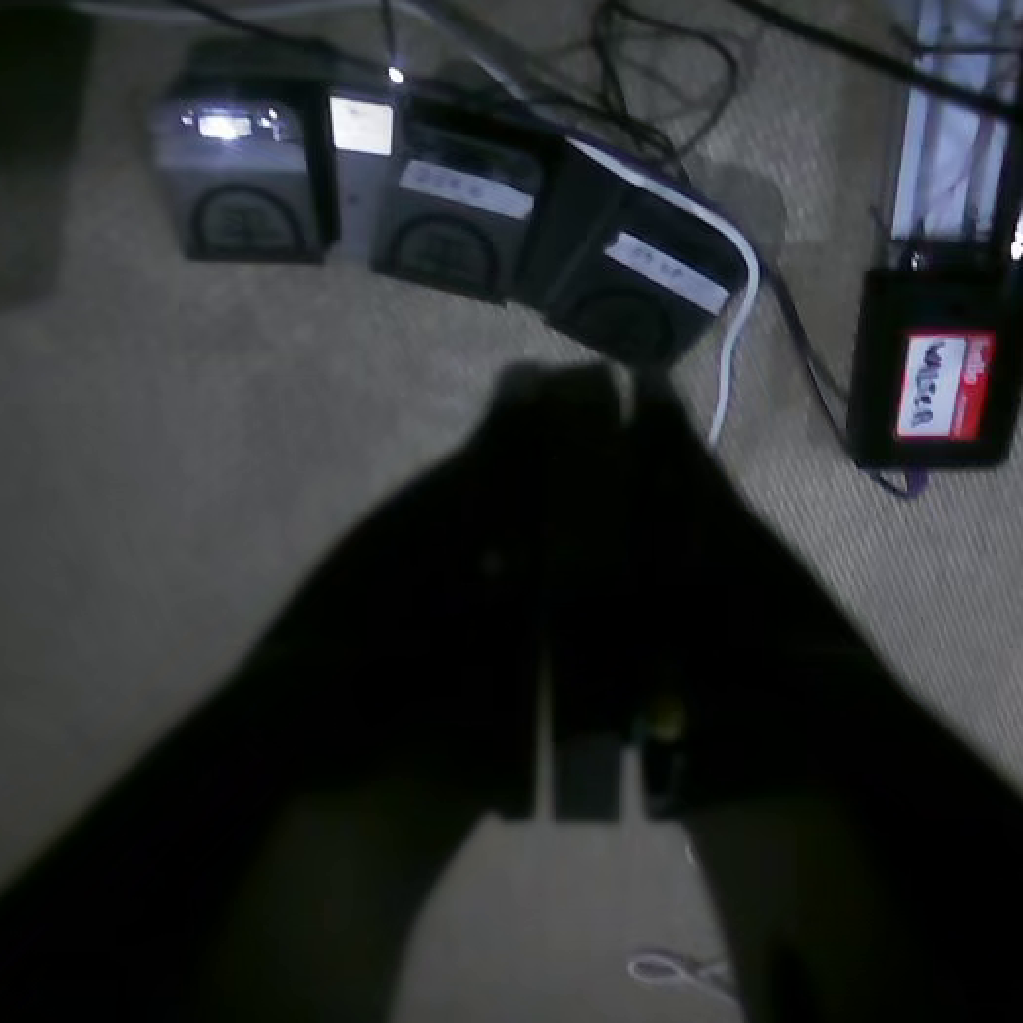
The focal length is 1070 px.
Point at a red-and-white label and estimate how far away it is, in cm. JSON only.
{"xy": [943, 377], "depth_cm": 63.3}
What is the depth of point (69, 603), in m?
0.818
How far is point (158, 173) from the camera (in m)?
0.639
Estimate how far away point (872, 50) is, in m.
0.580
